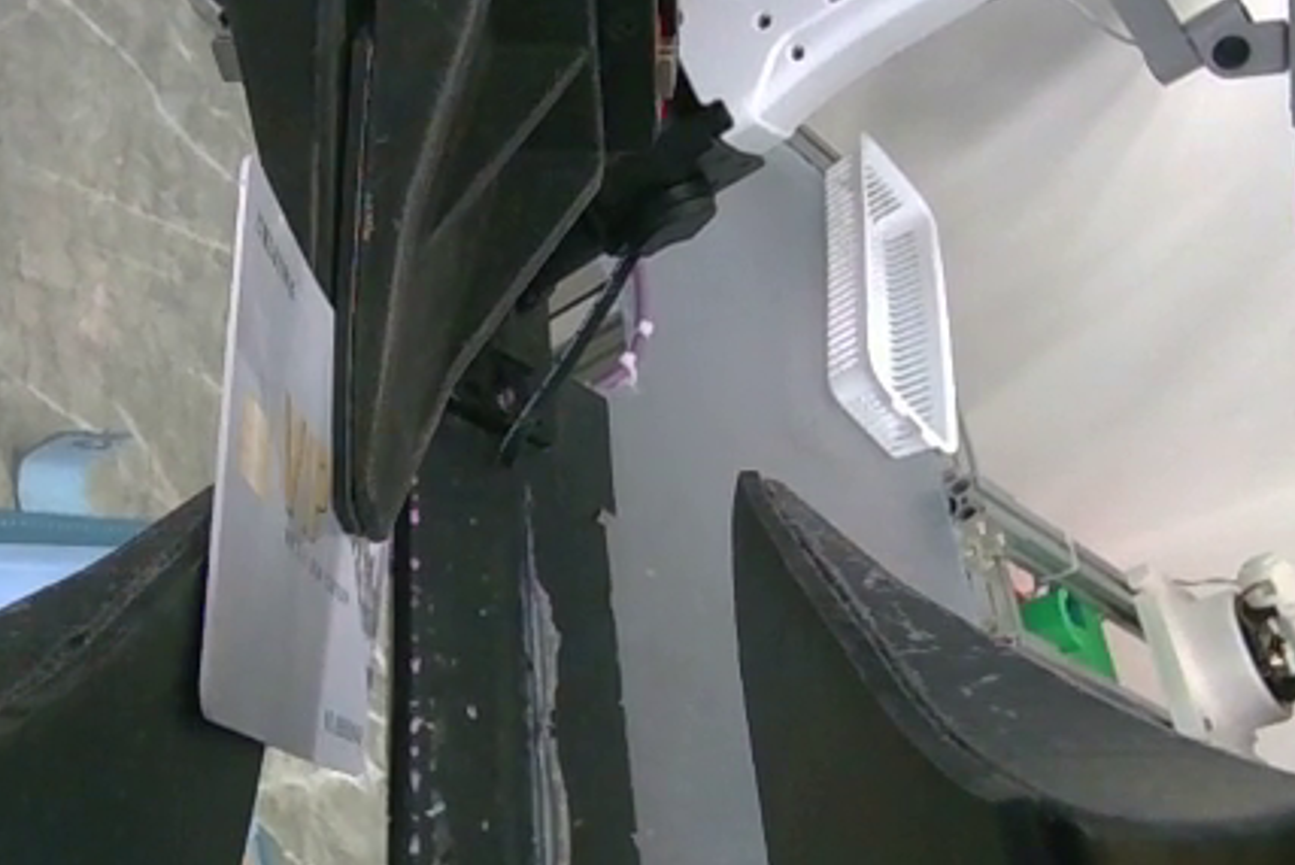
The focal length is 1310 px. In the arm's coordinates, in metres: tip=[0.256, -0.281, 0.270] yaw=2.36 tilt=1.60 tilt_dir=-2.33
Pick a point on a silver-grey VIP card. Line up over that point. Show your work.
Silver-grey VIP card: pixel (289, 638)
Where the gripper would land: (335, 605)
Error right in the image ≈ -0.014 m
Error up in the image ≈ -0.016 m
Image right, in the arm's axes = (cos(yaw), sin(yaw)) = (cos(2.36), sin(2.36)) = (-0.710, 0.704)
Image up, in the arm's axes = (-sin(yaw), cos(yaw)) = (-0.704, -0.710)
Move = error right * image right + error up * image up = -0.014 * (-0.710, 0.704) + (-0.016) * (-0.704, -0.710) = (0.021, 0.002) m
New position = tip + move = (0.256, -0.281) + (0.021, 0.002) = (0.277, -0.279) m
Distance to move = sqrt(0.021^2 + 0.002^2) = 0.021 m
Already lined up (within 0.02 m)? 0.021 >= 0.02, so no
